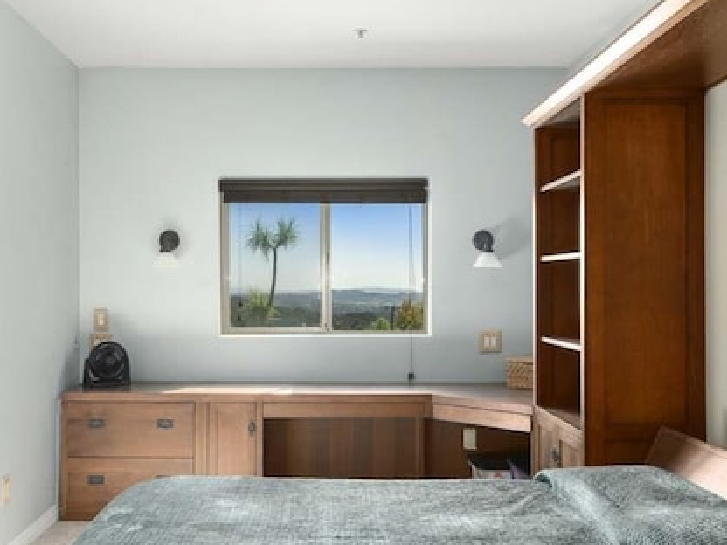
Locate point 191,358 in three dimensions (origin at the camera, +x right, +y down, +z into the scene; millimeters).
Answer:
(-978, 491, 4047)

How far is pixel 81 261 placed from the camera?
404cm

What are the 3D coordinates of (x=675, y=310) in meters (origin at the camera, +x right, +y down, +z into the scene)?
(1.12, 0.14, 2.64)

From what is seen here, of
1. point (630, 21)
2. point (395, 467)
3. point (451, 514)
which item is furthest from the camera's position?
point (395, 467)

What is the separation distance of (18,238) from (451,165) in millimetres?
2296

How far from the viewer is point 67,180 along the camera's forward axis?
387cm

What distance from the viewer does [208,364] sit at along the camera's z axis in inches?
159

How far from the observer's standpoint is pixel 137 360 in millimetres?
4034

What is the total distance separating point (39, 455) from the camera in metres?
3.44

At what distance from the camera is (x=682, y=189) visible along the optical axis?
2.64 metres

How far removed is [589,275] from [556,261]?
1.54ft

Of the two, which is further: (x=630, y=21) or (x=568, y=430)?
(x=630, y=21)

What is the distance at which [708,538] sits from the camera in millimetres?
1520

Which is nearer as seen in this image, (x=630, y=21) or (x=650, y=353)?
(x=650, y=353)

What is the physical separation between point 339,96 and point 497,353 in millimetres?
1703

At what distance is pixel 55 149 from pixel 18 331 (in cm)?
103

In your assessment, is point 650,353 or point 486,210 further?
point 486,210

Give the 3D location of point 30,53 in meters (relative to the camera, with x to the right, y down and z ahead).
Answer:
(-1.58, -1.04, 3.38)

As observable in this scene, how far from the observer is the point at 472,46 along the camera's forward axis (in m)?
3.74

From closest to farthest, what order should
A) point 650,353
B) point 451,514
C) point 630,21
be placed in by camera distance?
1. point 451,514
2. point 650,353
3. point 630,21

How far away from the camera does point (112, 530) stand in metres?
1.77

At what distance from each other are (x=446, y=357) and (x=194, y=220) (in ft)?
5.32

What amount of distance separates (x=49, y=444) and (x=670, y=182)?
121 inches
